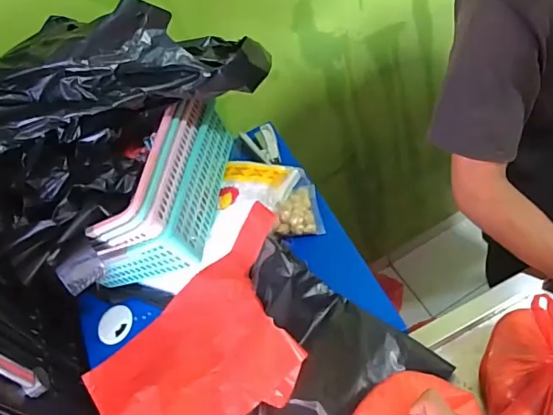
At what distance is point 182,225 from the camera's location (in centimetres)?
71.3

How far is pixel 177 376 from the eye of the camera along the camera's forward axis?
0.678 meters

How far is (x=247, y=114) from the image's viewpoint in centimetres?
107.7

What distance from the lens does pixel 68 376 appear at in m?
0.858

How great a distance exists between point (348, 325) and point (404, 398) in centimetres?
15.6

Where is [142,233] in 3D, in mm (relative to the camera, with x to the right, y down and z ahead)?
(-176, 30, 664)

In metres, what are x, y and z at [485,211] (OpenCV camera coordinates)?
(0.261, -0.003, 0.617)

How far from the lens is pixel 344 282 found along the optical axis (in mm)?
735

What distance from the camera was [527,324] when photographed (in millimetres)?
525

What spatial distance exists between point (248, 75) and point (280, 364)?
15.82 inches

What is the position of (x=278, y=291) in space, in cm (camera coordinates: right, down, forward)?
(0.2, 10.7, 65.0)

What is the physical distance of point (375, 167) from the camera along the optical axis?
1352mm

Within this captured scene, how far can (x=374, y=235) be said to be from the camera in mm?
1537

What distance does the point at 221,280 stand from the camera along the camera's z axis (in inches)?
28.80
